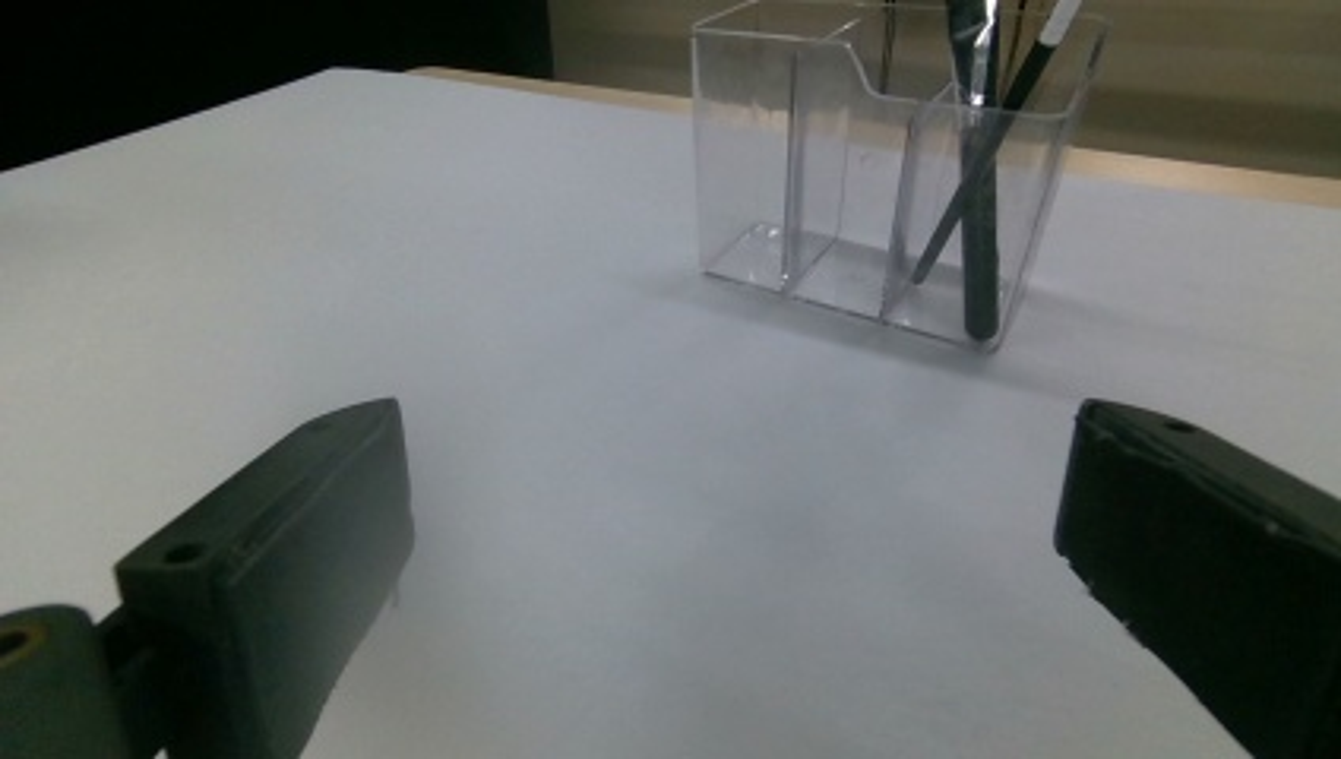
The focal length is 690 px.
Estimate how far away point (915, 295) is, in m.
0.250
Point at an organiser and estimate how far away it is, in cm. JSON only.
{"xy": [846, 137], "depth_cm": 23.1}
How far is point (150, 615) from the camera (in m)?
0.056
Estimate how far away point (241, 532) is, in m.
0.060
